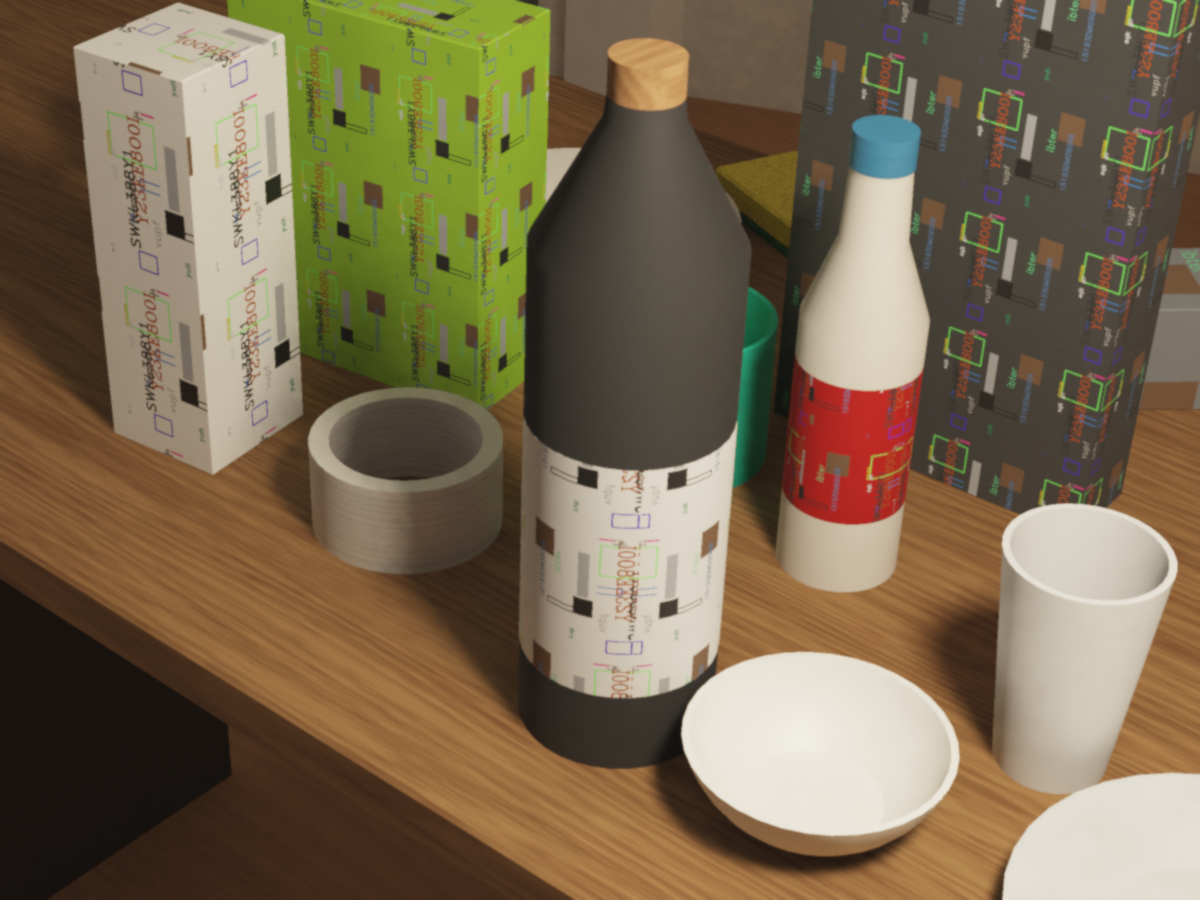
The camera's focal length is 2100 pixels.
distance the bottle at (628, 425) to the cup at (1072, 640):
204 mm
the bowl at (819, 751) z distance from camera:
919 mm
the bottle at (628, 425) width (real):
86 mm
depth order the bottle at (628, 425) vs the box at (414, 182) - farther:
The box
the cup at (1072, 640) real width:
61 mm
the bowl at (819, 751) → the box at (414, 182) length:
374 mm
